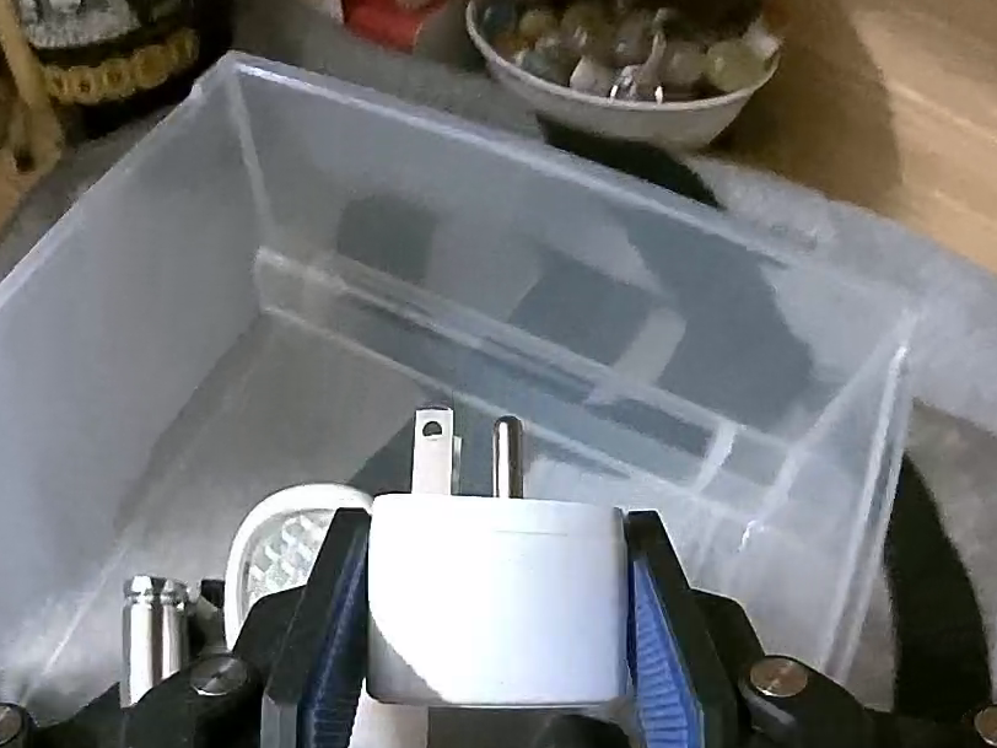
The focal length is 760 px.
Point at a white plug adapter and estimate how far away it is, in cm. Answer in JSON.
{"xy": [494, 597], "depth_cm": 9.4}
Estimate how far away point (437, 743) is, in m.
0.149
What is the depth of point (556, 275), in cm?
16.6
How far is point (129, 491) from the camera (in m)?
0.178
